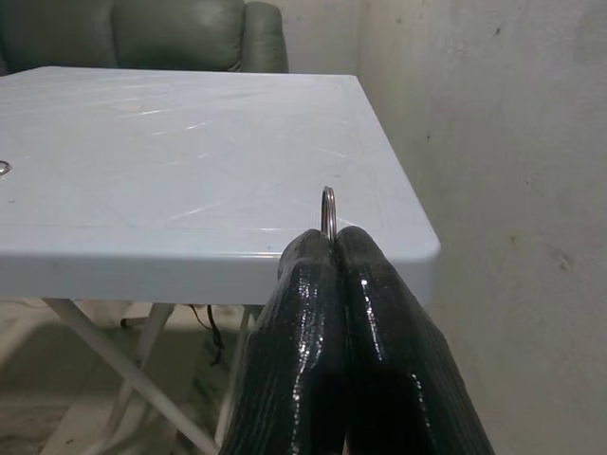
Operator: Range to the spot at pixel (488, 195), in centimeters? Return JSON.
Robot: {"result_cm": 45.8}
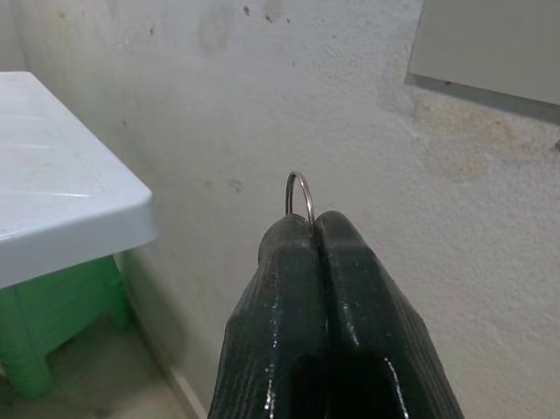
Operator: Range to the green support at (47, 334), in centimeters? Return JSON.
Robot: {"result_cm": 82.5}
